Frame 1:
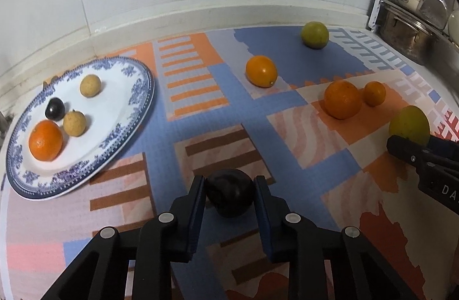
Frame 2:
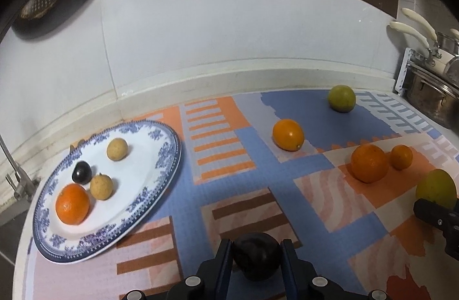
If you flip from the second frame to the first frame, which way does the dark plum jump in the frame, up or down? up
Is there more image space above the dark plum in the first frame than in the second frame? no
